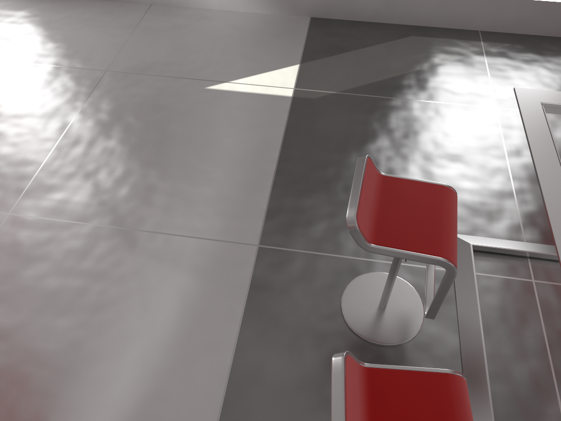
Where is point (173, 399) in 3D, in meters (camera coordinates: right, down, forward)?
(-0.48, 0.84, 2.17)

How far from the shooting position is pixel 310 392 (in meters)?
2.20

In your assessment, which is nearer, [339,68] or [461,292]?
[461,292]

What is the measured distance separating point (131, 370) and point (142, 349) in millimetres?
109

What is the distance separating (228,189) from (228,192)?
0.9 inches

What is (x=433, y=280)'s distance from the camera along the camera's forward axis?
2238mm

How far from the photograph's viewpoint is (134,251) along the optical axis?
2.70 m

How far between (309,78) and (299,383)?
2407 millimetres

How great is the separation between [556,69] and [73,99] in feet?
12.3

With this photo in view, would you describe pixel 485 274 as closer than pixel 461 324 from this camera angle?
No

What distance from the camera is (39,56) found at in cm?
398

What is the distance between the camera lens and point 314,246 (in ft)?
8.96

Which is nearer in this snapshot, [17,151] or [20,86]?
[17,151]

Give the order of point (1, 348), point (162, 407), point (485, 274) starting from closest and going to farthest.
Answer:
point (162, 407) → point (1, 348) → point (485, 274)

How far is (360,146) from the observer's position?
328cm

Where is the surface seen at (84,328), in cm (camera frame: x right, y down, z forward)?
(-97, 58, 240)

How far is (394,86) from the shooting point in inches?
146

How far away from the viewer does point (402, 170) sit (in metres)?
3.12

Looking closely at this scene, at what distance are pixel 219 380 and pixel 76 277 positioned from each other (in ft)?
3.21

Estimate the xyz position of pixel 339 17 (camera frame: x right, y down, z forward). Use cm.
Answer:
(53, -174, 437)

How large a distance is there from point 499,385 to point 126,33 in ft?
12.7

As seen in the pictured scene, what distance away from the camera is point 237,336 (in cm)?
237

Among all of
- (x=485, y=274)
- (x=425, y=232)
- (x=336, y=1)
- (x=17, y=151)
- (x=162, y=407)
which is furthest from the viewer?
(x=336, y=1)
